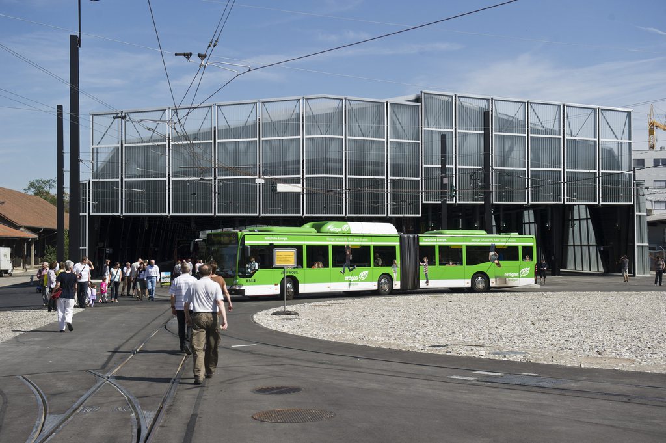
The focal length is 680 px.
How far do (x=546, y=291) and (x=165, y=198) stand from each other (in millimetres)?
28001

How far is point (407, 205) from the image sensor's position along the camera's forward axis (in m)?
51.2

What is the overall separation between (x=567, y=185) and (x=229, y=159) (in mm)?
26683

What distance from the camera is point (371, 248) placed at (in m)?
31.8

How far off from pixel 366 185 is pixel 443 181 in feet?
38.2

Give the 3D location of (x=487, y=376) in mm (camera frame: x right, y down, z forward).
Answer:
(2286, 2301, 10016)

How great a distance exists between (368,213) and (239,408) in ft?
139

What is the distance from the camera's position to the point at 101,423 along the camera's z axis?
23.2 feet

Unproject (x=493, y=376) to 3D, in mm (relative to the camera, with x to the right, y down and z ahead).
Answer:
(2371, 2299, 10008)

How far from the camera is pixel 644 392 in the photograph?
861cm

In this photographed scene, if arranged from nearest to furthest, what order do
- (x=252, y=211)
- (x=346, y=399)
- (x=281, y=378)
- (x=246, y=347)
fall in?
(x=346, y=399) → (x=281, y=378) → (x=246, y=347) → (x=252, y=211)

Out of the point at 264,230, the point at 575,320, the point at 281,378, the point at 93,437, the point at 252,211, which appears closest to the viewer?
the point at 93,437

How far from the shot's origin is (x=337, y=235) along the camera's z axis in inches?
1211

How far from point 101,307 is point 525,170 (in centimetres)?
3729

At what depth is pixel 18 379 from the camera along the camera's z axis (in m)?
9.82

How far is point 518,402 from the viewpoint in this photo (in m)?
7.98

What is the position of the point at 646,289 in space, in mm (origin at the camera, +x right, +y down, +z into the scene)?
(17114, 3689, 36906)

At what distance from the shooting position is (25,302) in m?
28.6

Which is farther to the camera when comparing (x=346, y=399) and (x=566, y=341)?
(x=566, y=341)

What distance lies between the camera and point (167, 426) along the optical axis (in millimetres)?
6910

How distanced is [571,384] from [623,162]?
5131cm

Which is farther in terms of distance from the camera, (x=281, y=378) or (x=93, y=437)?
(x=281, y=378)

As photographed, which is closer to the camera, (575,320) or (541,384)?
(541,384)
